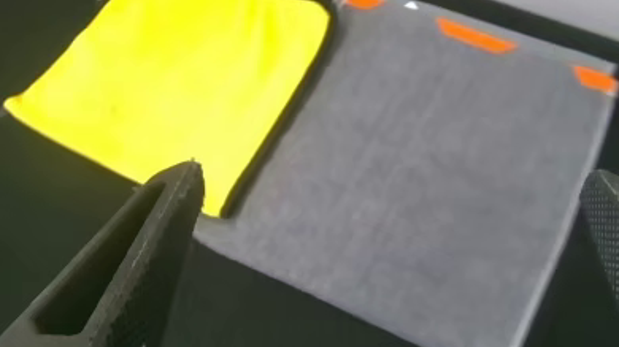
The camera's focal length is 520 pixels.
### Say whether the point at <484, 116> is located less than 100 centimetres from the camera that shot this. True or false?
true

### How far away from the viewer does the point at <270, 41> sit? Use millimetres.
601 millimetres or so.

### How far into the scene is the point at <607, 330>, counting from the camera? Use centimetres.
Roughly 41.9 centimetres from the viewpoint.

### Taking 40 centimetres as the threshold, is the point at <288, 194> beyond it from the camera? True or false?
true

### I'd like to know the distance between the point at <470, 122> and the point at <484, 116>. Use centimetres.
~1.7 centimetres

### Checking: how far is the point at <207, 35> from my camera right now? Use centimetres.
Roughly 62.3 centimetres from the viewpoint.

